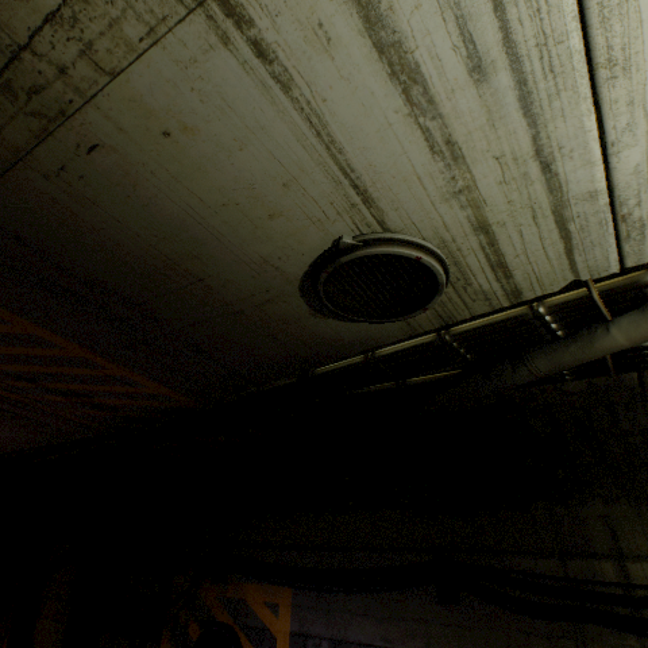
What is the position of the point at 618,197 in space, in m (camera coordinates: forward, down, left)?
(2.13, -0.62, -1.39)

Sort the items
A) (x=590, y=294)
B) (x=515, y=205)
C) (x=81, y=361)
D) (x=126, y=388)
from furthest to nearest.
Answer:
(x=126, y=388), (x=81, y=361), (x=590, y=294), (x=515, y=205)

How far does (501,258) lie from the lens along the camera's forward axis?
8.32 feet

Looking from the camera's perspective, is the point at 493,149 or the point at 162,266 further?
the point at 162,266

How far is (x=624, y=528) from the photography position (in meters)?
4.21

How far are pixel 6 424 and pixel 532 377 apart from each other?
6615 mm

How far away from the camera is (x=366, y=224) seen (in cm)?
231

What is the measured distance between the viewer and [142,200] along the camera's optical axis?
2.18 meters

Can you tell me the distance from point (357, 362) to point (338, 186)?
1.70 metres

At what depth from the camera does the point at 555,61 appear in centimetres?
157

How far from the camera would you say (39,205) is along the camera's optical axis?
2.22m

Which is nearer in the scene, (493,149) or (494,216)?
(493,149)

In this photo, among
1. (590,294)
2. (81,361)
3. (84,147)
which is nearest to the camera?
(84,147)

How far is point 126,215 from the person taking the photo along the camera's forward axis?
2.28 m

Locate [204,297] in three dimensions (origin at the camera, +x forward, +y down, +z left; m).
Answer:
(2.97, -0.20, 0.85)

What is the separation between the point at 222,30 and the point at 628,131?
5.51 feet

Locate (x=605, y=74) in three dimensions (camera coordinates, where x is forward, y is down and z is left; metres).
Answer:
(1.62, -0.93, -1.03)

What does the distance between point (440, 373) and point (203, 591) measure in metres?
4.70

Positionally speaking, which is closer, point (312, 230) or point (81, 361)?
point (312, 230)

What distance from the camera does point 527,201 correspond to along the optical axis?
2161mm

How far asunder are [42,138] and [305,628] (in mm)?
5506

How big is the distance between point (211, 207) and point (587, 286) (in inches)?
85.4

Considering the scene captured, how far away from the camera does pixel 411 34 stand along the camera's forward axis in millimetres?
1477
